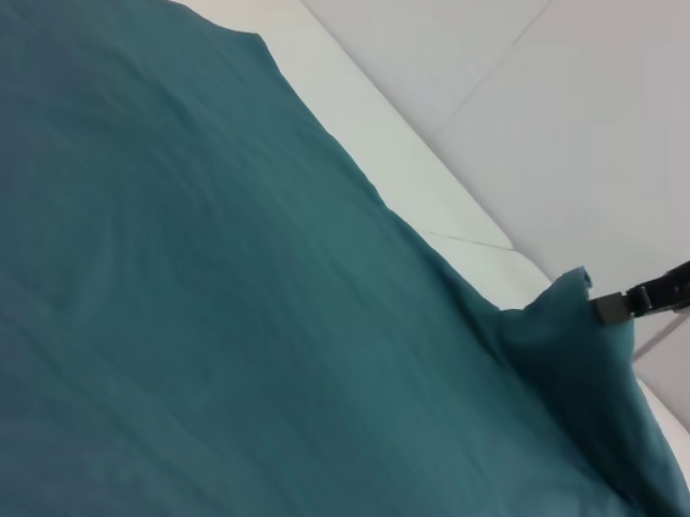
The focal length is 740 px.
less depth (the shirt near (184,269) vs the point at (290,192))	The shirt near (184,269).
sensor-to-point at (543,93) distance	90.6 cm.
closest between the point at (280,438) and the point at (385,61)	The point at (280,438).
deeper object, the point at (17,393) vs the point at (11,79)	The point at (11,79).
